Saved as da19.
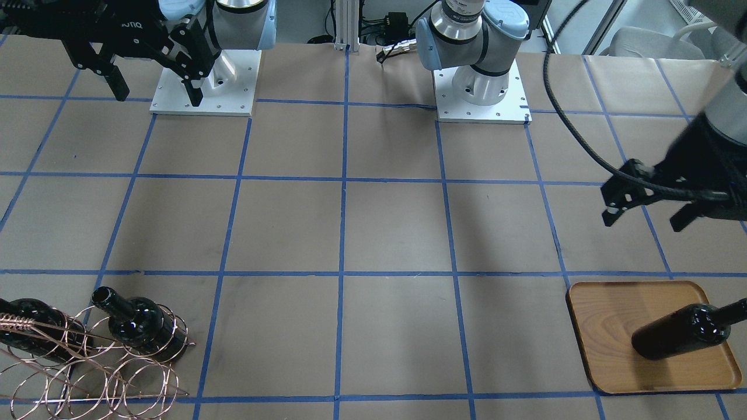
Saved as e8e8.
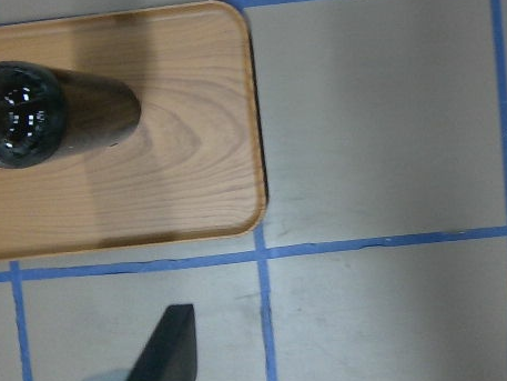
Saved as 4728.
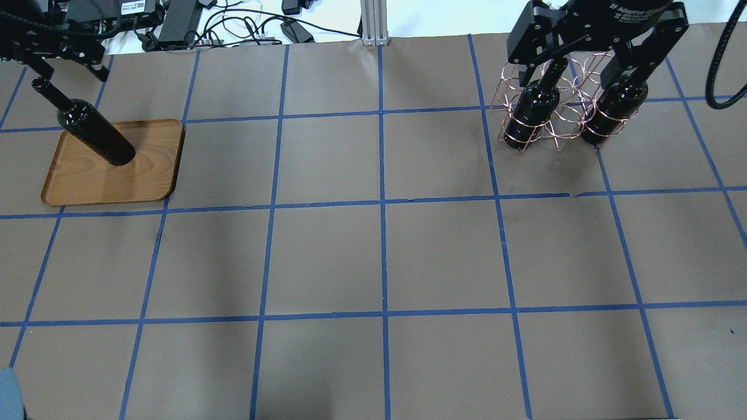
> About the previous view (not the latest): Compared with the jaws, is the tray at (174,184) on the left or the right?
Left.
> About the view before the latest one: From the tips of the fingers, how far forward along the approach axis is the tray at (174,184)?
Approx. 33.2 centimeters.
